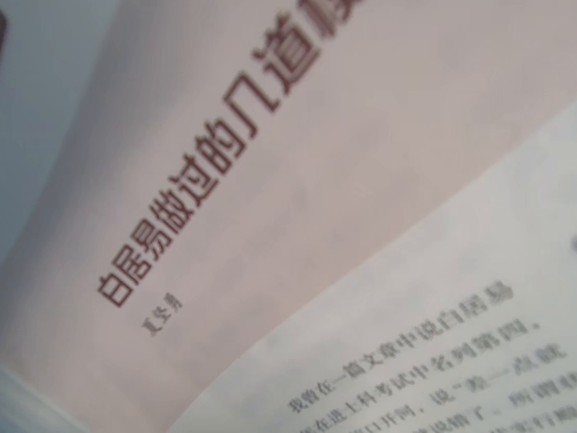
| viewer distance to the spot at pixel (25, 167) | 6.2 centimetres |
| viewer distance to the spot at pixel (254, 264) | 6.4 centimetres |
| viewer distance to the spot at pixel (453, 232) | 5.9 centimetres |
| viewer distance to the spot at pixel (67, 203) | 6.3 centimetres |
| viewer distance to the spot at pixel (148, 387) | 7.8 centimetres |
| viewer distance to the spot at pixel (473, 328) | 6.6 centimetres |
